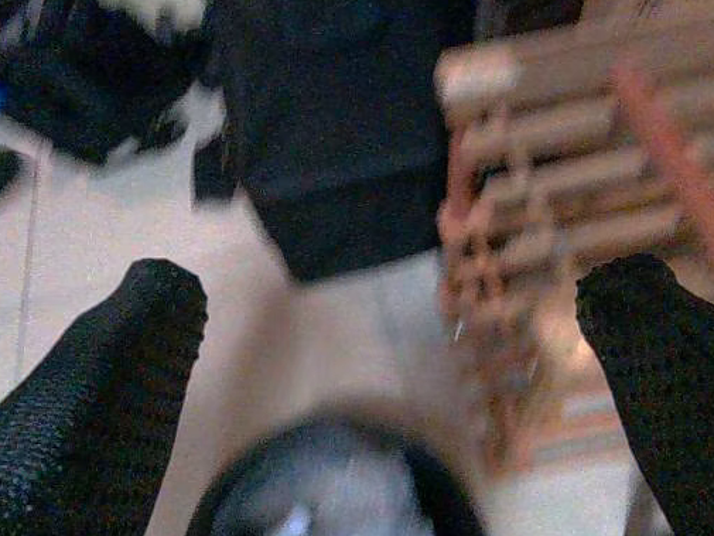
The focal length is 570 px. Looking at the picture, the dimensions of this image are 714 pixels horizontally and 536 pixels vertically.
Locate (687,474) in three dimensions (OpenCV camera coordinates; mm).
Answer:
(42, 26, 74)

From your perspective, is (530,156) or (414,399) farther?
(414,399)

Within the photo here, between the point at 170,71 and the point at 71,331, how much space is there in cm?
97.0

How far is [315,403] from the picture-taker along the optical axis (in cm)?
73.3

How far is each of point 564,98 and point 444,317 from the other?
380 mm

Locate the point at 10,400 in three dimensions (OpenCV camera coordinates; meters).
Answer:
(-0.037, 0.014, 0.061)

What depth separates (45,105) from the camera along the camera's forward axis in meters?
0.86

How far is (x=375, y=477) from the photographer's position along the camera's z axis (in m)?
0.51

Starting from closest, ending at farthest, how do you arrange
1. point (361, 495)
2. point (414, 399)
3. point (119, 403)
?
point (119, 403), point (361, 495), point (414, 399)

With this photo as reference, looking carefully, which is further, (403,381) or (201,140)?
(201,140)

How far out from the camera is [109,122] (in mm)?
865

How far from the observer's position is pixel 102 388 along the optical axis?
6.6 cm

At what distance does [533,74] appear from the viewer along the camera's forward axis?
393 millimetres

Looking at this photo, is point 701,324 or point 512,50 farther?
point 512,50

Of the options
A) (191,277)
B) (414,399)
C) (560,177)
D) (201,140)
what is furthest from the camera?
(201,140)

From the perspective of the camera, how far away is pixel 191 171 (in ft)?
2.97

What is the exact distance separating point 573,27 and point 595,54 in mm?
43

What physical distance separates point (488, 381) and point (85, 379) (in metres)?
0.66

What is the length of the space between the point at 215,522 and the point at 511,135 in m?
0.39

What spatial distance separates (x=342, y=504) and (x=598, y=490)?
31.2cm

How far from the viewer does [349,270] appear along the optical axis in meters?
0.78

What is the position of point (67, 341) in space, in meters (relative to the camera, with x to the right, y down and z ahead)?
(-0.035, 0.009, 0.070)

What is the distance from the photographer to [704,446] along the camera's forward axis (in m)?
0.07
